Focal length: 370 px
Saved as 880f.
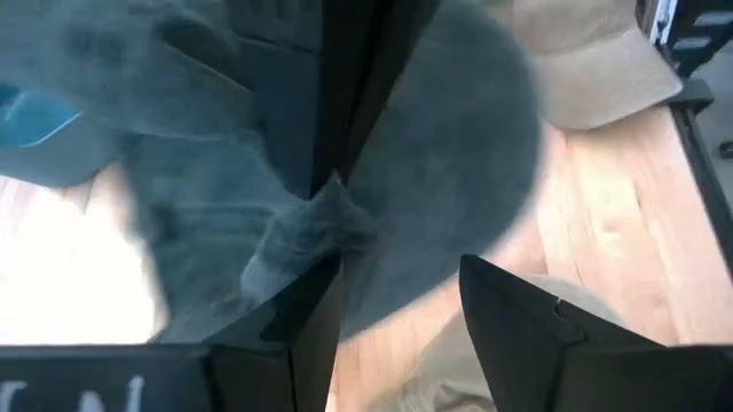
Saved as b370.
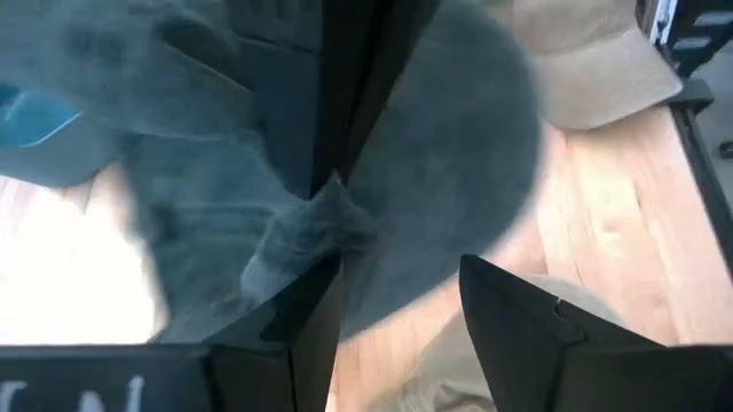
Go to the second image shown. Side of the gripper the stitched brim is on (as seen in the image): right
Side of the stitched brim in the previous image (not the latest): right.
